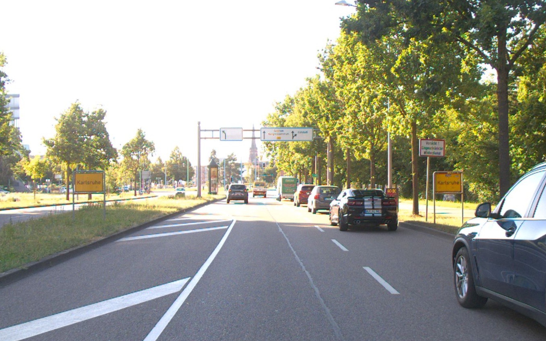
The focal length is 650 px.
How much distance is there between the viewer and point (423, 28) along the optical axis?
19.0 m

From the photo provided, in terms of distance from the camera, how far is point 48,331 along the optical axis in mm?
6814

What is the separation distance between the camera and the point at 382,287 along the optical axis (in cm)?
969

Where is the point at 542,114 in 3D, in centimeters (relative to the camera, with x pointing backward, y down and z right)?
(-3035, -251, 1258)

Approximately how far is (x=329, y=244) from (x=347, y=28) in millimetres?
6570

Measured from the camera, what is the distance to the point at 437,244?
16726 mm

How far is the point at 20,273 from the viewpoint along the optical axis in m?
10.2

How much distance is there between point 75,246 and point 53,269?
2.41m

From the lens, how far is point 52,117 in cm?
6758

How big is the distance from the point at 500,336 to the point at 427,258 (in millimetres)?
6821

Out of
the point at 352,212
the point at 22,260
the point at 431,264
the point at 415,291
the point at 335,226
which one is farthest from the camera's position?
the point at 335,226

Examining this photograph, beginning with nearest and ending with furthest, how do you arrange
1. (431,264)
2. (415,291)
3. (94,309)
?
(94,309)
(415,291)
(431,264)

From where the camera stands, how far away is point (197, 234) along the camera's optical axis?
19.8m

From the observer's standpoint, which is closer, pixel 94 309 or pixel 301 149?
pixel 94 309

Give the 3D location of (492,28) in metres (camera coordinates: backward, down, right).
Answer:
(-16.86, -3.49, 5.67)

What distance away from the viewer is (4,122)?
4764cm

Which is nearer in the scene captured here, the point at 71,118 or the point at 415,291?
the point at 415,291

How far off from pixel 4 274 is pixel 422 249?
30.2 feet

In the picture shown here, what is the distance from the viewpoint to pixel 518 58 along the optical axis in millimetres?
19909

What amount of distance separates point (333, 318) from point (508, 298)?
1939 mm

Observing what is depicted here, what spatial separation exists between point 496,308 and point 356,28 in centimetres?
1294

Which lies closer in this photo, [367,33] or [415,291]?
[415,291]

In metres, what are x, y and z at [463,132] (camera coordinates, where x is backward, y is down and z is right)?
(-50.73, -2.83, 14.82)
